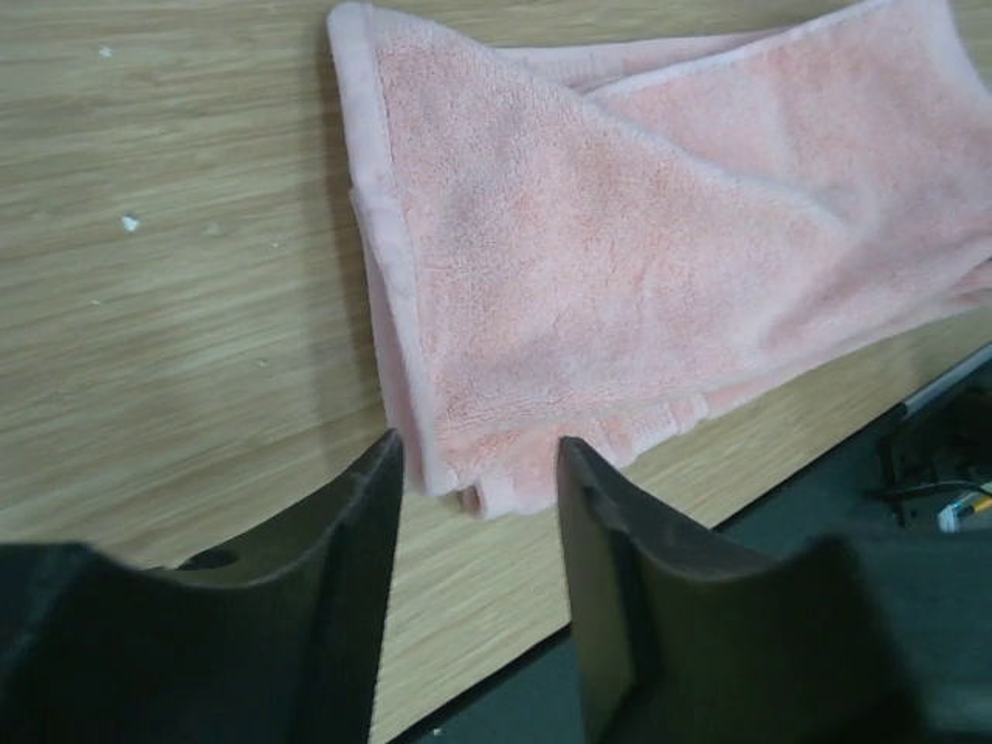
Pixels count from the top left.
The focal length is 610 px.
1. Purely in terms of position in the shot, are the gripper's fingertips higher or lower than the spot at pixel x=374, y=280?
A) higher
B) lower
B
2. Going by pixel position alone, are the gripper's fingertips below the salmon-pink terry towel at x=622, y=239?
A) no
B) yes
B
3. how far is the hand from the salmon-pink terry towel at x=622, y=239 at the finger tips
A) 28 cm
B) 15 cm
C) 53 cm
B
